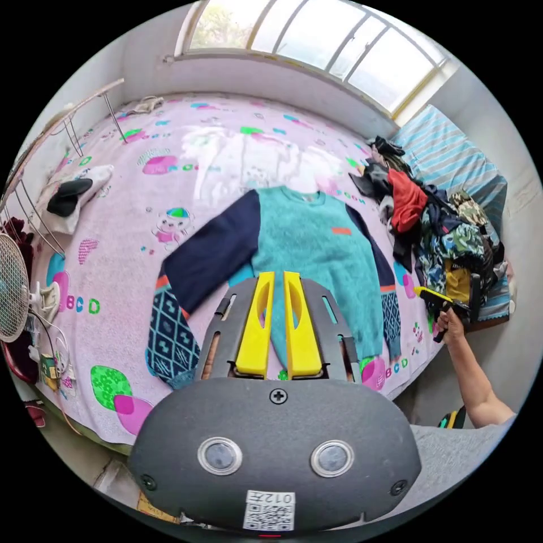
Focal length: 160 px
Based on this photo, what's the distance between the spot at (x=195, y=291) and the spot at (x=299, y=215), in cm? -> I get 38.9 centimetres.
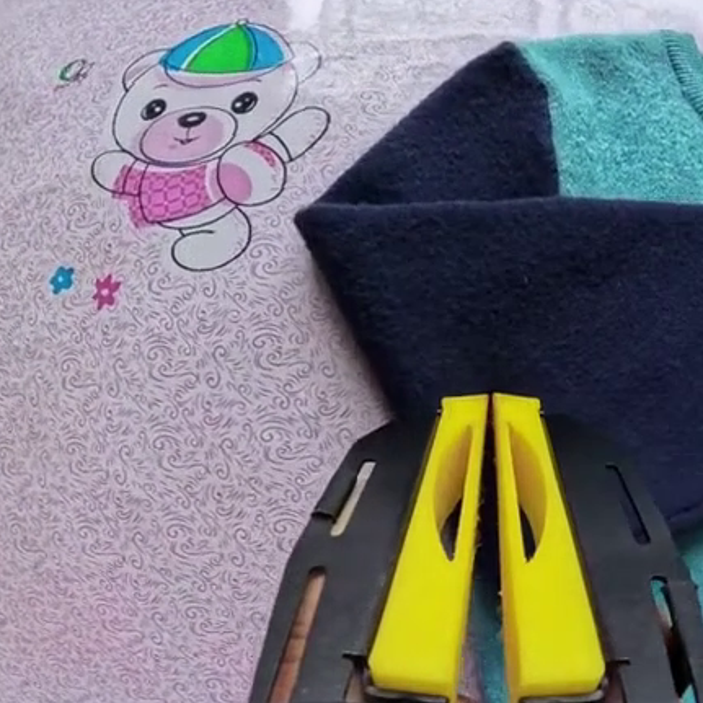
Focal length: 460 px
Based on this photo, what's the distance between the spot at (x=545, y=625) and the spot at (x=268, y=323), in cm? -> I get 16.4 centimetres.
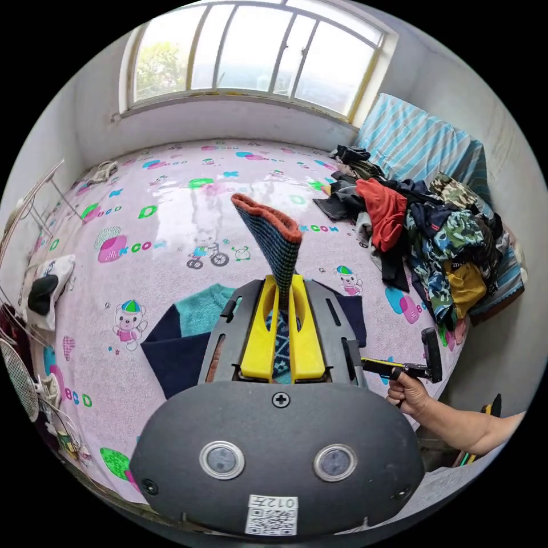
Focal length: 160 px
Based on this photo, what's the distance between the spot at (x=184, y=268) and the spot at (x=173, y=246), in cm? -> I get 10.2 centimetres.
